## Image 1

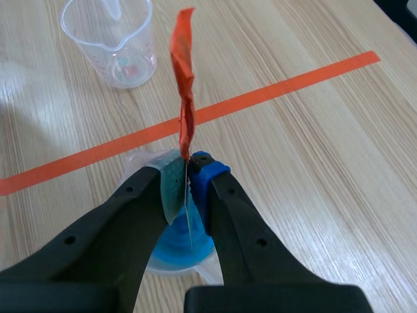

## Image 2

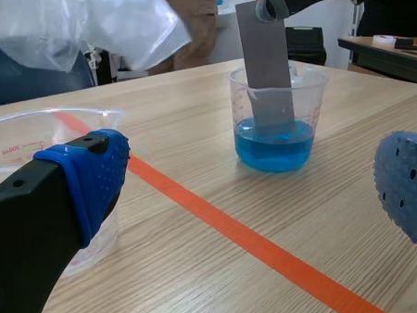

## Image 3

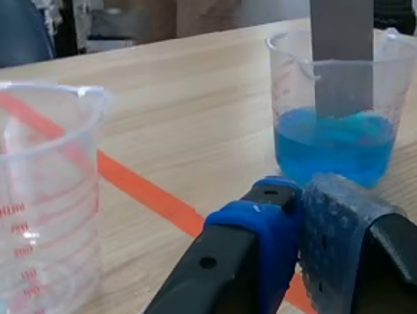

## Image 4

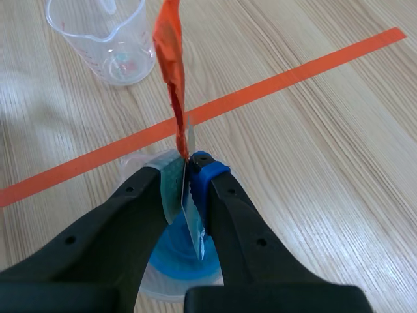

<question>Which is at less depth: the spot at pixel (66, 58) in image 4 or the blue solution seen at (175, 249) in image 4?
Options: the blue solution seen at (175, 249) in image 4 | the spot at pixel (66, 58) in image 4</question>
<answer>the blue solution seen at (175, 249) in image 4</answer>
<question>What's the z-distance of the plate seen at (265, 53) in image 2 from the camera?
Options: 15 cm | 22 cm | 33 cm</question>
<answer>33 cm</answer>
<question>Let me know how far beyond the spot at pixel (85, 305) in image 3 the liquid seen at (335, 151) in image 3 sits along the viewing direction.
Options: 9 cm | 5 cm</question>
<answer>9 cm</answer>
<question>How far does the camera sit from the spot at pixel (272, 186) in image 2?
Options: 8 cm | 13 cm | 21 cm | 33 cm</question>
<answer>33 cm</answer>
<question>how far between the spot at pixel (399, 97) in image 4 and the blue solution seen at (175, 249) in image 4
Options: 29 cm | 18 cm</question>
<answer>29 cm</answer>
